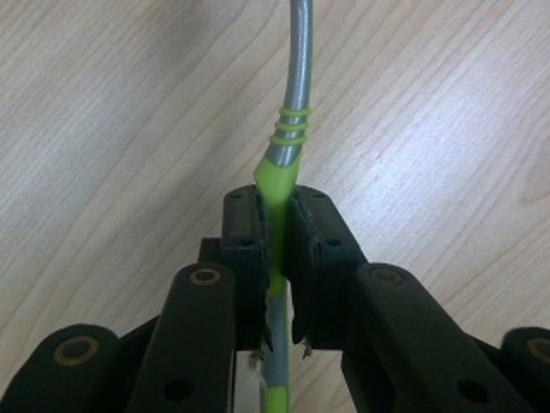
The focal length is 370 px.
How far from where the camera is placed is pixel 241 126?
0.450ft

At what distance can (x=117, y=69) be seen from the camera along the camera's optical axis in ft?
0.428

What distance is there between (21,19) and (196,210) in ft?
0.306

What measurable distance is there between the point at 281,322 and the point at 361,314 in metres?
0.037

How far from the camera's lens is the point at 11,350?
13.5 cm

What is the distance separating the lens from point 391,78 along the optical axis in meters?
0.142

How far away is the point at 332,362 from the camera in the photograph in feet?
0.488

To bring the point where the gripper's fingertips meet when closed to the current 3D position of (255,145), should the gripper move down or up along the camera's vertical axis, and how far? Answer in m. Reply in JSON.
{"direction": "up", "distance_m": 0.030}

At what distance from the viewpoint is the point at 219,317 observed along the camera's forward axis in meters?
0.062

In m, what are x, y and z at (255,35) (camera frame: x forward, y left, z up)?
(0.135, 0.007, 0.062)

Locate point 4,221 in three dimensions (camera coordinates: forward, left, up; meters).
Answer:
(0.131, 0.102, -0.006)

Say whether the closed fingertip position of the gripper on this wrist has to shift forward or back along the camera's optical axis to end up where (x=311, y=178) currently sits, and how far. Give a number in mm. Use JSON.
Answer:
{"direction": "forward", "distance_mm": 28}

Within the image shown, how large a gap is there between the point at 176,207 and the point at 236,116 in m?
0.040

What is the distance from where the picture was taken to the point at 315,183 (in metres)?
0.142

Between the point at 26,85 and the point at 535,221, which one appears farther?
the point at 535,221

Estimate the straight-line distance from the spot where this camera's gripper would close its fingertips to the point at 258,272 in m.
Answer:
0.035

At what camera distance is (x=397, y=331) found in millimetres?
60

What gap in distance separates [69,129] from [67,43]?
3.1cm

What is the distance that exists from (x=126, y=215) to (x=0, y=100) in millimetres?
62

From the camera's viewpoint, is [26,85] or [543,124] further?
[543,124]

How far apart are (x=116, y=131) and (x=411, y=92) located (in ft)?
0.361

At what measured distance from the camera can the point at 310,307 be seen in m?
0.081

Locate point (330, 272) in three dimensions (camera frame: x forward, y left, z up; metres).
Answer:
(0.079, -0.011, -0.014)

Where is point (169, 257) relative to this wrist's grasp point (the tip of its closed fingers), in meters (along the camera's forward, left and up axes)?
(0.025, 0.039, -0.012)
